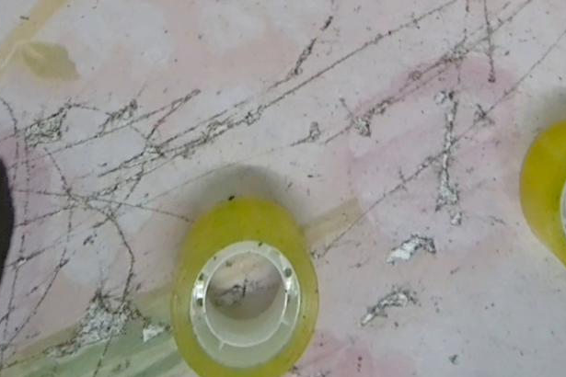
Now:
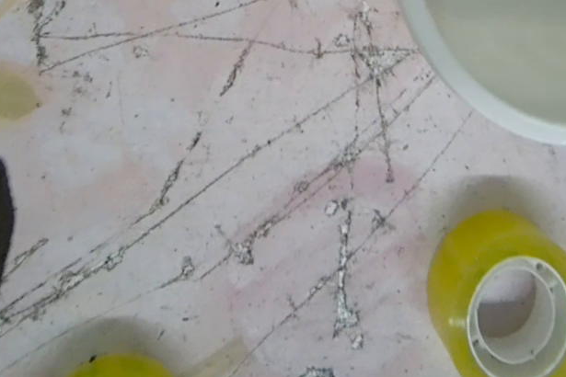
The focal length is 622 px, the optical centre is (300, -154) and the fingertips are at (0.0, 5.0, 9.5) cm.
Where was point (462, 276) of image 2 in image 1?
[553, 170]
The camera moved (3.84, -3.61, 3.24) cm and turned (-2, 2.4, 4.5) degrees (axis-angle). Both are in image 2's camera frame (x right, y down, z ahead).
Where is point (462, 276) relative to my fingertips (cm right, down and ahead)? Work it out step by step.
Same point in image 1: (553, 170)
Lens distortion: small
With the camera's turn undone = (553, 170) rotated by (2, -2.4, -4.5) degrees = (542, 119)
Parallax in y = 119 − 276 = -157 px
Pixels from centre = 119 − (-154) = 273 px
Depth = (focal length × move down − pixels from centre × move ahead) ÷ parallax = (622 × (-3.61) − 273 × 3.24) ÷ (-157) = (-2245.42 − 884.52) ÷ (-157) = -3129.94 ÷ (-157) = 19.9 cm
Right of the camera ≈ 5.3 cm
Down from the camera ≈ 12.9 cm
From the fingertips = (right, down, depth) − fingertips = (5.3, 12.9, 19.9) − (0.0, 5.0, 9.5) = (5.3, 7.9, 10.4) cm
Would the fingertips close on that exact spot? no
